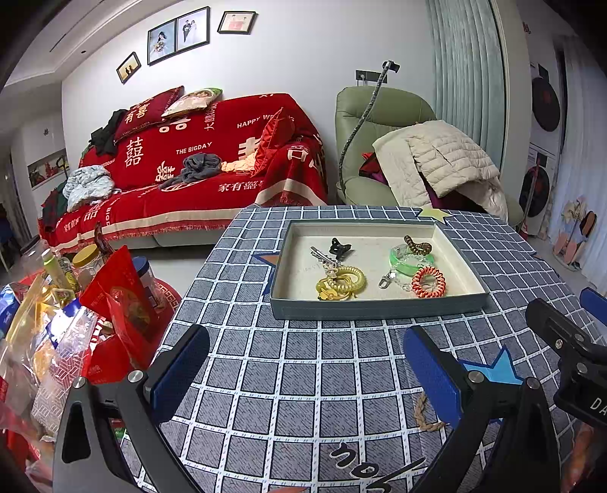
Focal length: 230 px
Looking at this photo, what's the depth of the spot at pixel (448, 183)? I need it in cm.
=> 64.9 centimeters, roughly.
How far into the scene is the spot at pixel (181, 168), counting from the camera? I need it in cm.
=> The depth is 147.8 centimeters.
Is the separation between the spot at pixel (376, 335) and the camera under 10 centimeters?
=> Nope
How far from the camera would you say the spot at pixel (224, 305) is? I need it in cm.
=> 30.1 centimeters.
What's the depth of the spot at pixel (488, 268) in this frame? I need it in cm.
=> Looks like 33.8 centimeters.
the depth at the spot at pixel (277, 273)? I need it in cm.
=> I'd estimate 30.9 centimeters.
